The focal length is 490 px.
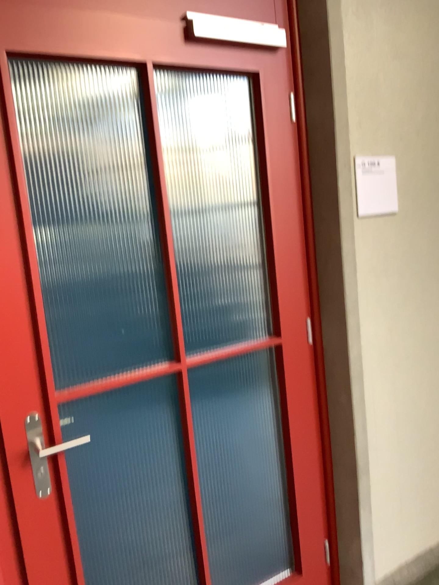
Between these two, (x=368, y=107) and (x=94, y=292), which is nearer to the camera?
(x=94, y=292)

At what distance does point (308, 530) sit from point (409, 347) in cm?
81

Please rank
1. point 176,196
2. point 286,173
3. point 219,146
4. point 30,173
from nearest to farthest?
point 30,173, point 176,196, point 286,173, point 219,146

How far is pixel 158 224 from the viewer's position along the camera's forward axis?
56.6 inches

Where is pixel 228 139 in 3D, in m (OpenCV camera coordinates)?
(0.03, -0.59, 1.93)

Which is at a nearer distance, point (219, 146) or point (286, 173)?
point (286, 173)

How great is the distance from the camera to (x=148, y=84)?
1.40 meters

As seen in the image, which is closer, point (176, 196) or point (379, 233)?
point (176, 196)

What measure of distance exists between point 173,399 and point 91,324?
1.17ft

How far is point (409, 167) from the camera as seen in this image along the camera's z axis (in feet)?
6.33

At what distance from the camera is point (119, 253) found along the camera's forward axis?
1417mm

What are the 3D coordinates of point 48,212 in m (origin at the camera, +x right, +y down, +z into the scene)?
(-0.46, -0.21, 1.30)

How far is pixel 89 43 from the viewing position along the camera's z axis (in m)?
1.30

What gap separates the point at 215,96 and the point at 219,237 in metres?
0.60

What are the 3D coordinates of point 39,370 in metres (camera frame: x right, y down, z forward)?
(-0.47, 0.21, 1.28)

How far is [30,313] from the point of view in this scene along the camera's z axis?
4.14 feet

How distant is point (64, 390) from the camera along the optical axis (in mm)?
1316

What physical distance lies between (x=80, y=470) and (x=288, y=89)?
54.6 inches

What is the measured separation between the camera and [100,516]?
4.63 ft

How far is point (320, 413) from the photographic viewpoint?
1878 mm

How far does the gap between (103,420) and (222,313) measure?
0.51 m

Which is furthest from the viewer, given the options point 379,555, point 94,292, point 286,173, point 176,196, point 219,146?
point 379,555

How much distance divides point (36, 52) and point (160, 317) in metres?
0.78
